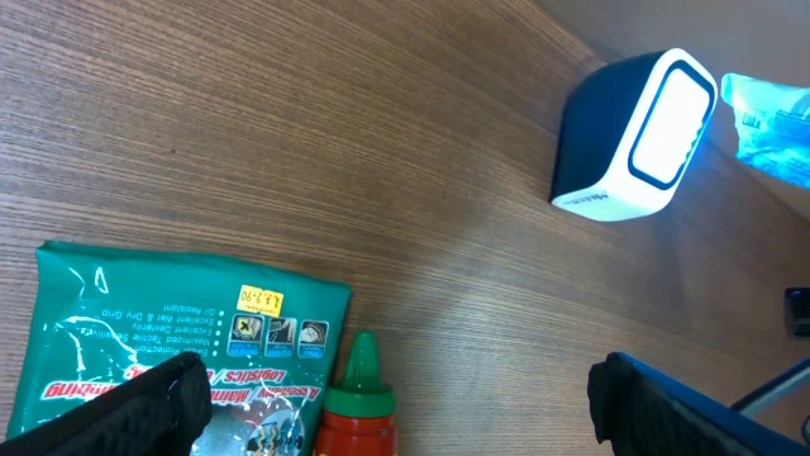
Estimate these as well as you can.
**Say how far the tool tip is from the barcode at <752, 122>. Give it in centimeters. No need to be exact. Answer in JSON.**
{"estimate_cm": 33}

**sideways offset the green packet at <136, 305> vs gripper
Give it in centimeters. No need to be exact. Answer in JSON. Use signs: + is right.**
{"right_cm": -12}

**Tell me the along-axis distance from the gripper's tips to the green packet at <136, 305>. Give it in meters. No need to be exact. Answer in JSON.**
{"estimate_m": 0.07}

